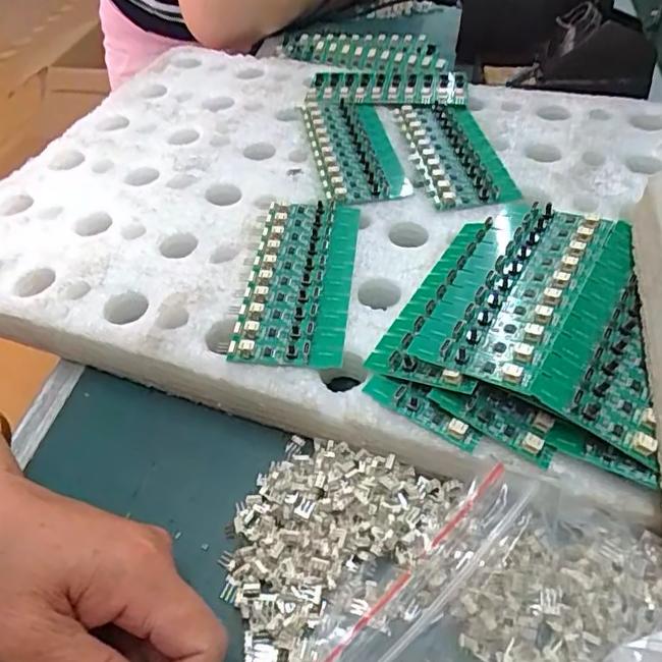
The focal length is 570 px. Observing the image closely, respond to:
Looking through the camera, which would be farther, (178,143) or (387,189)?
(178,143)

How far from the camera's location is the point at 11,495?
22.6 cm

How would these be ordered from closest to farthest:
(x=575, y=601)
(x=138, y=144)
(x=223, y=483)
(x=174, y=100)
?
(x=575, y=601)
(x=223, y=483)
(x=138, y=144)
(x=174, y=100)

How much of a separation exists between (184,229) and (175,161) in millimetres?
89

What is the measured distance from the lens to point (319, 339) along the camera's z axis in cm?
31.6

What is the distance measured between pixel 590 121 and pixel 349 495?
371 millimetres

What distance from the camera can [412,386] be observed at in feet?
0.94

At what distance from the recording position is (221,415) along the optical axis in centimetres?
33.1

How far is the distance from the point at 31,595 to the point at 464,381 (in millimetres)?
195

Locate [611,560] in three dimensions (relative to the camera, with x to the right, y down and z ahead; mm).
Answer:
(120, 98, 245)

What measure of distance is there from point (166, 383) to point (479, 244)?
0.20 metres

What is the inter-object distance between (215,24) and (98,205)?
1.389 feet

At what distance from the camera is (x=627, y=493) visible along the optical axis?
0.25 metres

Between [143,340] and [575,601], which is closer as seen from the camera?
[575,601]

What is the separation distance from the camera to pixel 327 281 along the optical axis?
1.139 ft

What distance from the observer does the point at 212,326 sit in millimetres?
330

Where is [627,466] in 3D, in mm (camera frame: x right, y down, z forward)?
(129, 59, 249)

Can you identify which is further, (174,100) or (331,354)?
(174,100)

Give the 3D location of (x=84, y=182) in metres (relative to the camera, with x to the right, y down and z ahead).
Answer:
(-0.189, -0.114, 0.438)

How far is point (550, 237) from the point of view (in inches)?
12.77

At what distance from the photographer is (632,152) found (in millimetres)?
421

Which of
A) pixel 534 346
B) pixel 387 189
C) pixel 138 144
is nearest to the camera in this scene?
pixel 534 346

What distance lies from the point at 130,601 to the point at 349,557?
0.327ft
